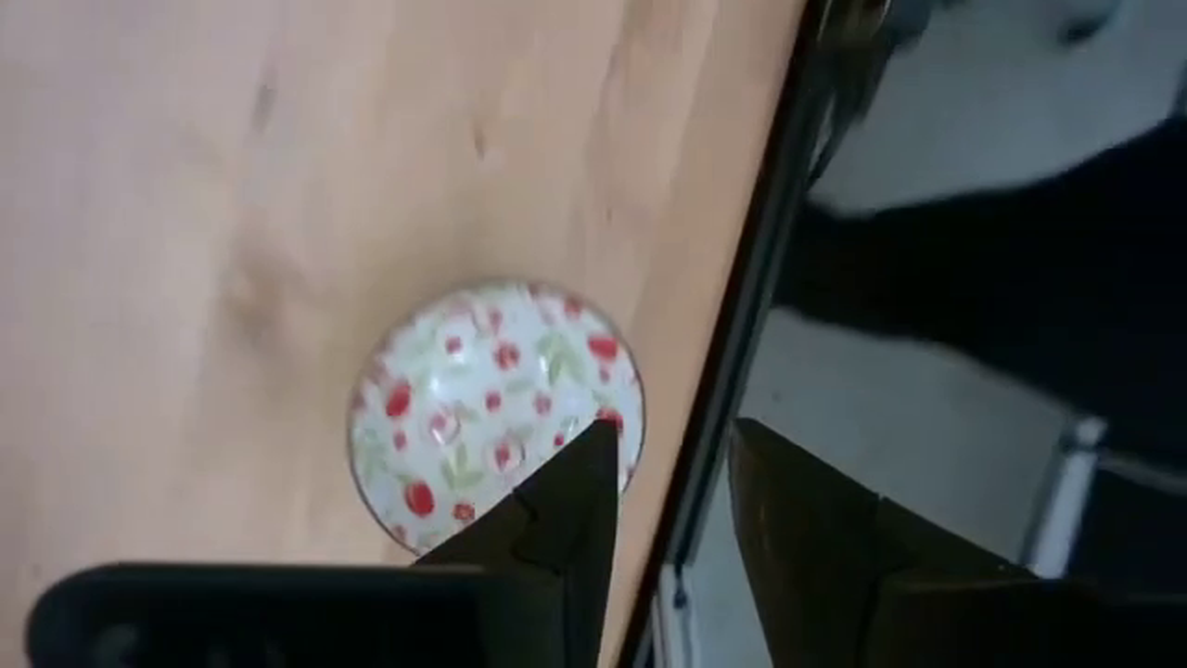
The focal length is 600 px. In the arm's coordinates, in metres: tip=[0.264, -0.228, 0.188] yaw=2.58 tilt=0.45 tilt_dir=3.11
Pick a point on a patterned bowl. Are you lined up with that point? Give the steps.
Patterned bowl: pixel (496, 373)
Where the gripper would land: (480, 342)
Gap right in the image ≈ 0.009 m
Gap up in the image ≈ -0.017 m
Image right, in the arm's axes = (cos(yaw), sin(yaw)) = (cos(2.58), sin(2.58)) = (-0.846, 0.533)
Image up, in the arm's axes = (-sin(yaw), cos(yaw)) = (-0.533, -0.846)
Move = gap right × image right + gap up × image up = 0.009 × (-0.846, 0.533) + (-0.017) × (-0.533, -0.846) = (0.001, 0.019) m
Goal = tip + move = (0.264, -0.228) + (0.001, 0.019) = (0.265, -0.209) m
Length of the move = √(0.001² + 0.019²) = 0.019 m
Lined up (within 0.02 m)? 0.019 < 0.02, so yes
